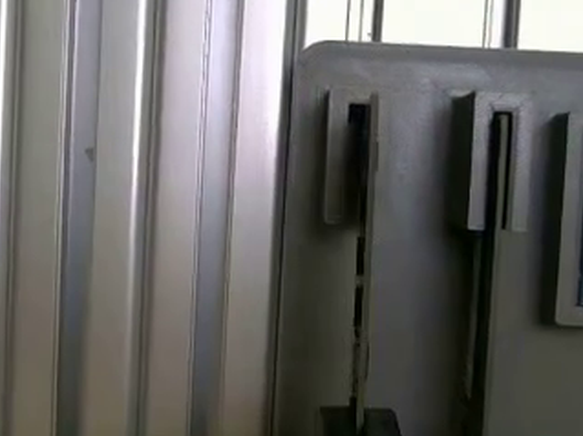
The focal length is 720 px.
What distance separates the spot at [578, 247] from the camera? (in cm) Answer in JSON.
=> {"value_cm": 19.5}
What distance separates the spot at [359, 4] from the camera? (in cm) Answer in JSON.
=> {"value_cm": 20.8}
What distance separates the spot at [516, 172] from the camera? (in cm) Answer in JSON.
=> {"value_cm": 18.0}
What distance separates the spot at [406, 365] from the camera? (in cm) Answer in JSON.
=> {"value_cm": 20.6}
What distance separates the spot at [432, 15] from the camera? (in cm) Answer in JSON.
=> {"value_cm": 20.6}
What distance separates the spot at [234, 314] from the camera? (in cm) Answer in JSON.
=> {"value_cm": 21.0}
